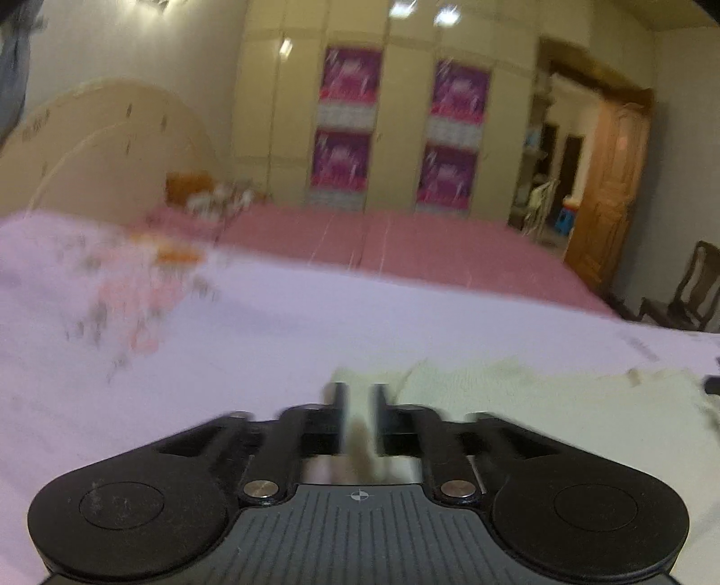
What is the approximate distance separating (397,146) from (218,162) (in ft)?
3.896

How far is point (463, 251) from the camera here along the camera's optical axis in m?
1.292

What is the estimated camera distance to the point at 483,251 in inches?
53.11

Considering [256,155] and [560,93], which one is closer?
[256,155]

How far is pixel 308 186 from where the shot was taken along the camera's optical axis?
87.39 inches

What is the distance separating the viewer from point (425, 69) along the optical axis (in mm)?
1795

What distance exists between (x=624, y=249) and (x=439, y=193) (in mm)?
1829

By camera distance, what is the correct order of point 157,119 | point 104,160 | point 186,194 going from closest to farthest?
point 104,160 → point 157,119 → point 186,194

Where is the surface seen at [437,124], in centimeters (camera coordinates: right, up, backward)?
(51.0, 129.0, -200.1)

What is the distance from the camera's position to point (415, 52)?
1735 mm

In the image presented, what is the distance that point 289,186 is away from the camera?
2.217m

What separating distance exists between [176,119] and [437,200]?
1759 mm

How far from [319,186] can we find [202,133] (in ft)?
2.989

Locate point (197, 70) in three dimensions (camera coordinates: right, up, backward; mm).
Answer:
(-892, 1322, -1312)

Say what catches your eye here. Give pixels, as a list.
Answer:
- pale cream cloth (540, 405)
- white flowered sheet (270, 338)

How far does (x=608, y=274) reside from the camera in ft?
7.718

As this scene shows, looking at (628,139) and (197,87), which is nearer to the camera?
(197,87)

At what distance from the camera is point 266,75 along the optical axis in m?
1.808
